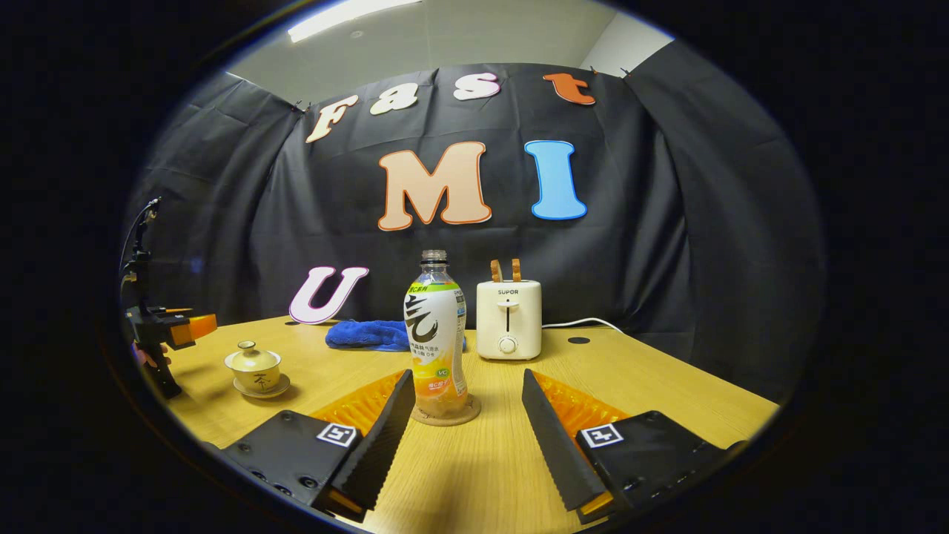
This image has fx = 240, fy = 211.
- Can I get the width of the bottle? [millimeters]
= 56
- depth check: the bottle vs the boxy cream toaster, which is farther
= boxy cream toaster
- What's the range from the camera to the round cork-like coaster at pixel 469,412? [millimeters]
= 243
